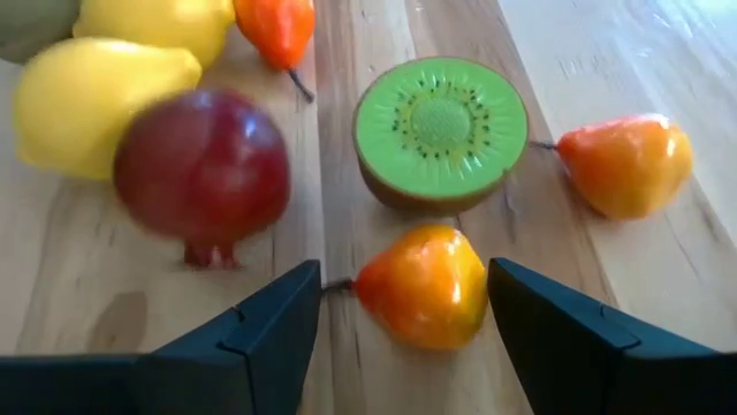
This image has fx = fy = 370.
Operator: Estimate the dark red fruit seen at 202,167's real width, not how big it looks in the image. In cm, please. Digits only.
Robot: 4.5
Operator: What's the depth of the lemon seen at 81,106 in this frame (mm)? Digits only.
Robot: 103
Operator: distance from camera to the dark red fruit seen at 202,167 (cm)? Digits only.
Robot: 9.0
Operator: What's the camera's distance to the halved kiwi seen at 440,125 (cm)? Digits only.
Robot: 10.5
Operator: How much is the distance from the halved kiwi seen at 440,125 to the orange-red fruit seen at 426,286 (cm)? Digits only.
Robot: 4.5
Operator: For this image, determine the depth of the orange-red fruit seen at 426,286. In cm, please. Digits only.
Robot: 9.0
